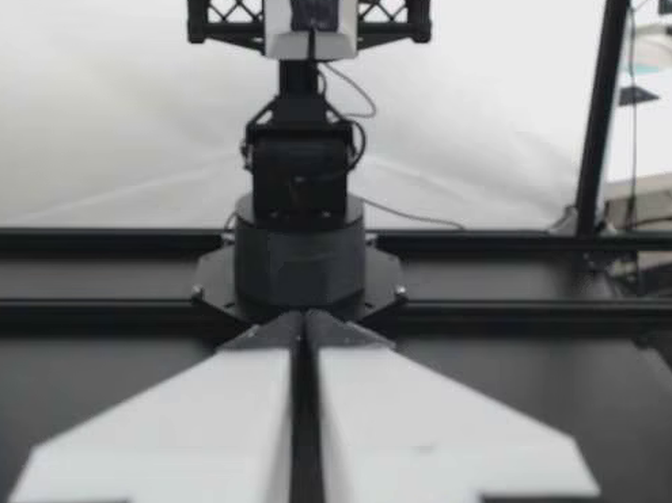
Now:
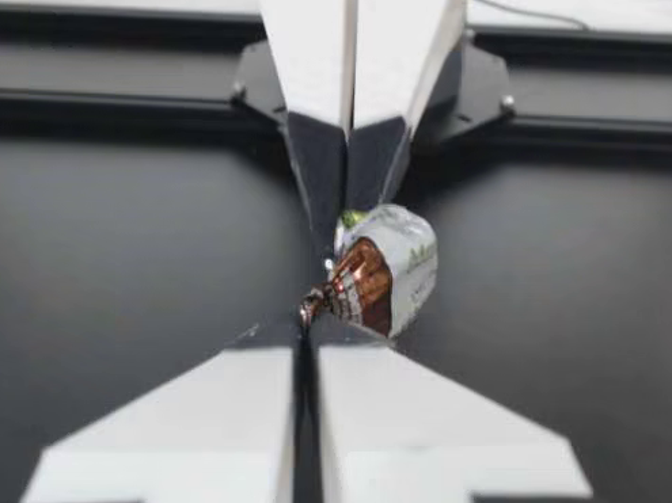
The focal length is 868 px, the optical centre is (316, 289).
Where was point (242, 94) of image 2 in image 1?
[200, 294]
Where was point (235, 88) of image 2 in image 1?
[194, 290]
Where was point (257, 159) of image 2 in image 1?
[213, 343]
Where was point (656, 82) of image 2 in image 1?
[514, 268]
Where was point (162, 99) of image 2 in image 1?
[138, 301]
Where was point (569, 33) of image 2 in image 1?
[448, 232]
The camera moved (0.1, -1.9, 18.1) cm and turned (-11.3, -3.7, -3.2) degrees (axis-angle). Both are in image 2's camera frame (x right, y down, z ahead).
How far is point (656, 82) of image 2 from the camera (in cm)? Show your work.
In image 1: (514, 268)
Lens distortion: small
Without the rotation = (514, 268) rotated by (11.3, 3.7, 3.2) degrees = (585, 105)
Parallax in x = 585 - 656 = -71 px
Pixels from centre = 585 - 316 = 269 px
Depth = (focal length * move right - pixels from centre * move ahead) / parallax = (868 * 0.1 - 269 * 18.1) / (-71) = (86.8 - 4868.9) / (-71) = -4782.1 / (-71) = 67.4 cm
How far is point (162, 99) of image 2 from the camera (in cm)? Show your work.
In image 1: (138, 301)
Lens distortion: small
Without the rotation = (138, 301) rotated by (11.3, 3.7, 3.2) degrees = (198, 120)
Parallax in x = 198 - 162 = 36 px
Pixels from centre = 198 - 316 = -118 px
Depth = (focal length * move right - pixels from centre * move ahead) / parallax = (868 * 0.1 - (-118) * 18.1) / 36 = (86.8 - (-2135.8)) / 36 = 2222.6 / 36 = 61.7 cm
